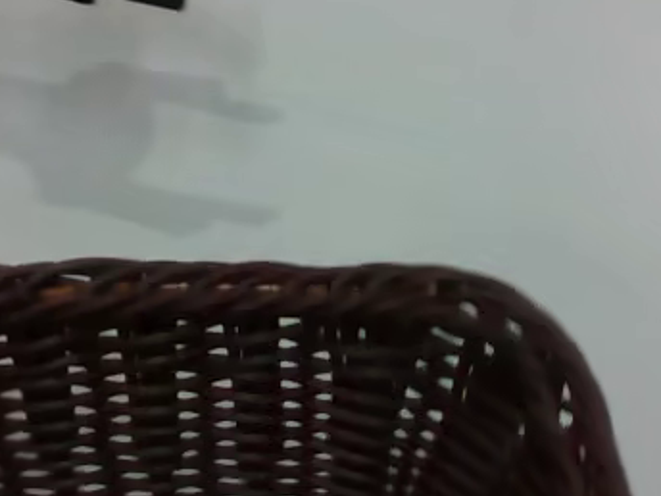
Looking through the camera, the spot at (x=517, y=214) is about 45cm away.
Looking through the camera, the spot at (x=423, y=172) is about 46cm away.
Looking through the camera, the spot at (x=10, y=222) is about 41cm away.
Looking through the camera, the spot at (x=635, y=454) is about 37cm away.
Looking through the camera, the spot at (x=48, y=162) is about 44cm away.
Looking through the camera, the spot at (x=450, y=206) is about 45cm away.
